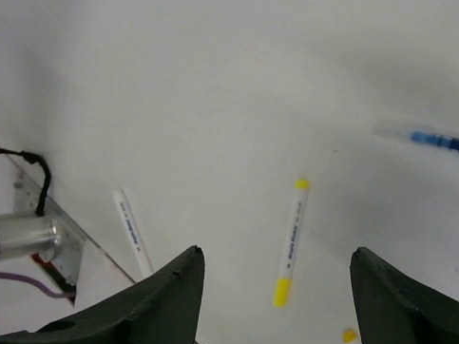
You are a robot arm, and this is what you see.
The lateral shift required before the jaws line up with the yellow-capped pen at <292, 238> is 1 cm to the right.
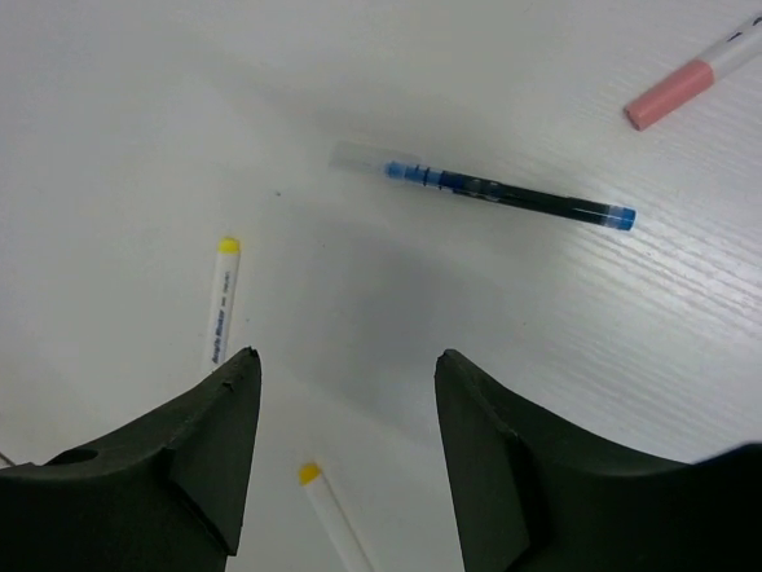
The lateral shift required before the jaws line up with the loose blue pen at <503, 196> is 7 cm to the right.
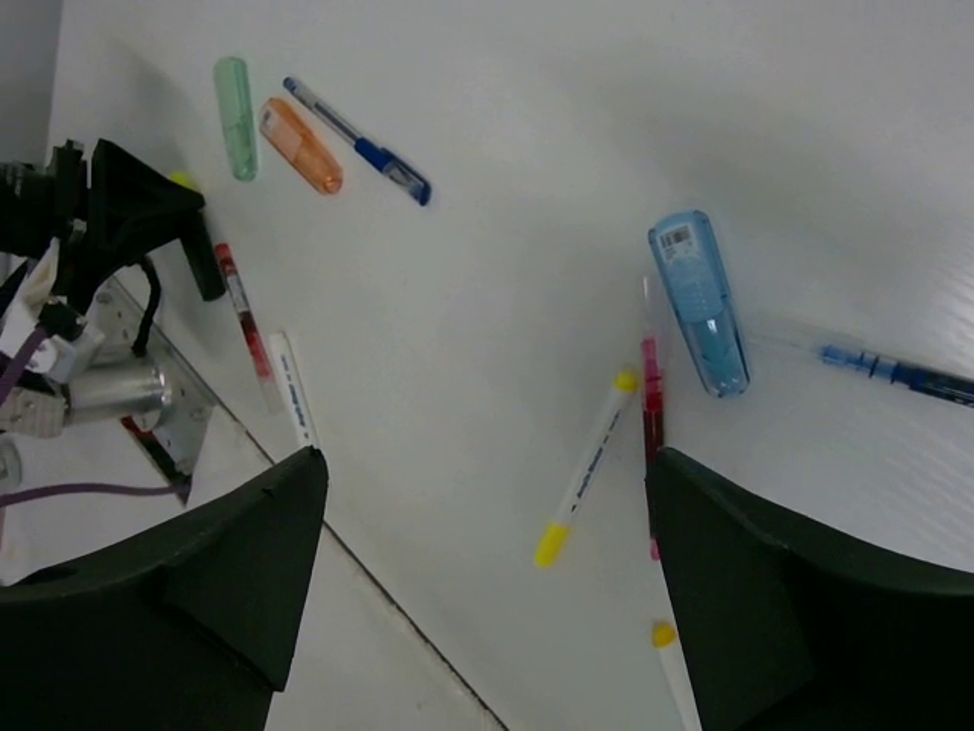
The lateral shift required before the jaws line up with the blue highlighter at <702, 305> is 9 cm to the right.
